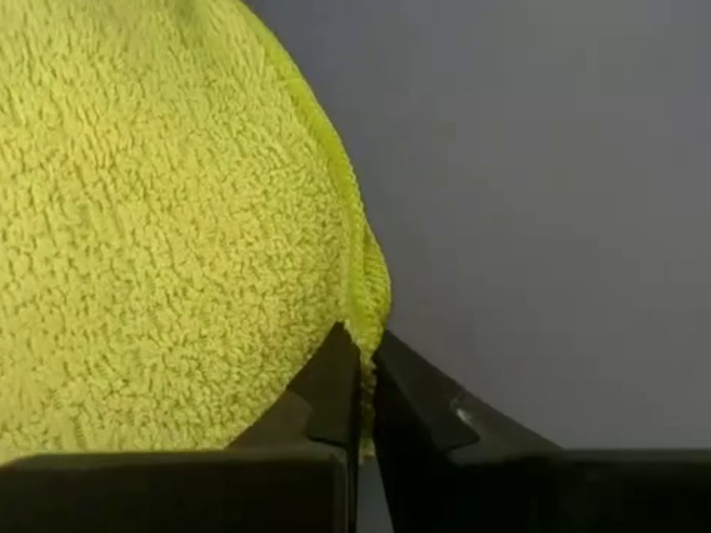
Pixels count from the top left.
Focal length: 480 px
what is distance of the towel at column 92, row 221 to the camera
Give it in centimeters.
The towel at column 92, row 221 sits about 10.5 centimeters away.
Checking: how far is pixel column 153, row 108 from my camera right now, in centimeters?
Somewhere near 11.3 centimeters.
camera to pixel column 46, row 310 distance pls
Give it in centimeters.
Somewhere near 10.0 centimeters.
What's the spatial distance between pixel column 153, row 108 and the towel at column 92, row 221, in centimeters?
Just about 3.1 centimeters.
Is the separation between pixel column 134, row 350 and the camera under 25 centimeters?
yes
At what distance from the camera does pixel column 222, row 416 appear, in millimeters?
It's about 106 millimeters away.
